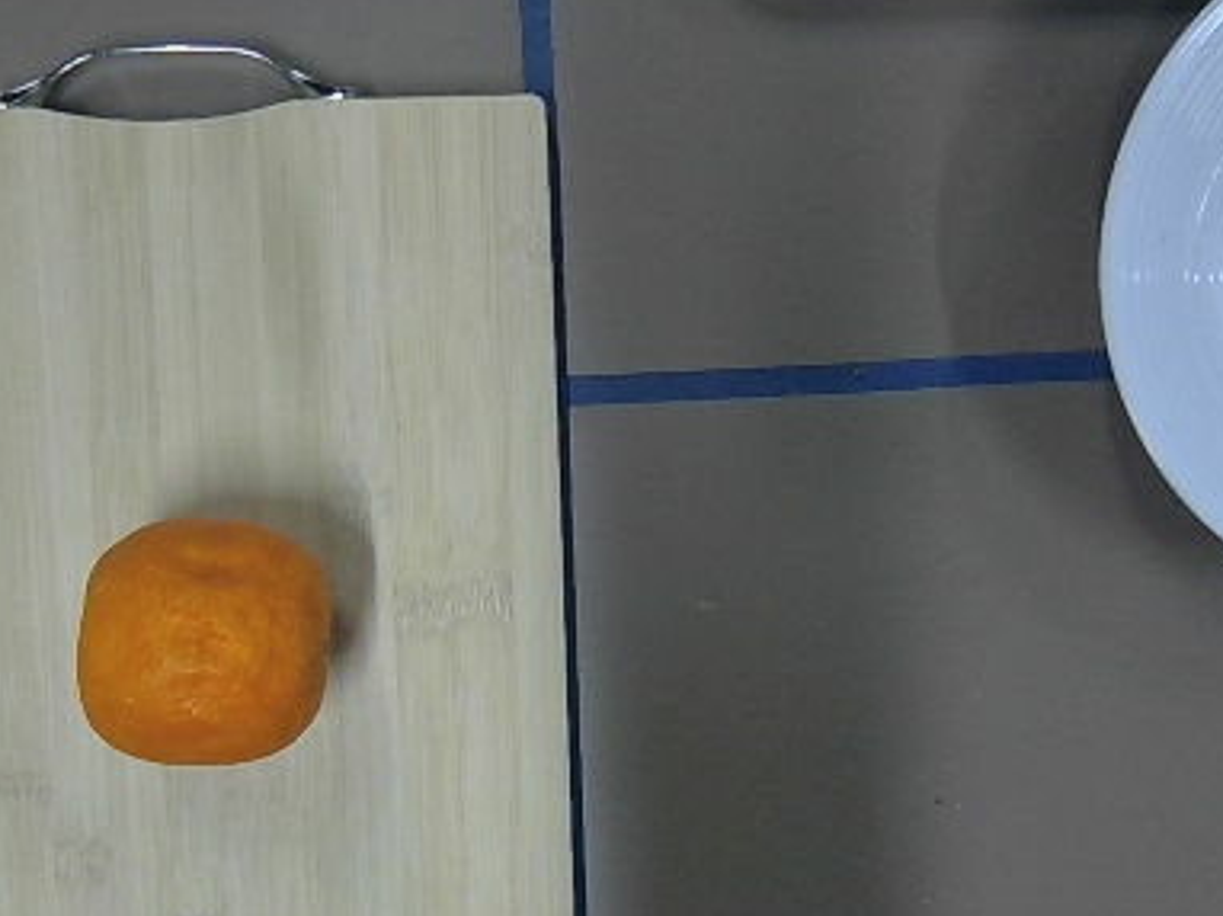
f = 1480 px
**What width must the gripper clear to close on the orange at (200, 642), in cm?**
The estimated width of the orange at (200, 642) is 7.4 cm.

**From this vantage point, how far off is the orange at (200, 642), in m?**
The range from the camera to the orange at (200, 642) is 0.427 m.

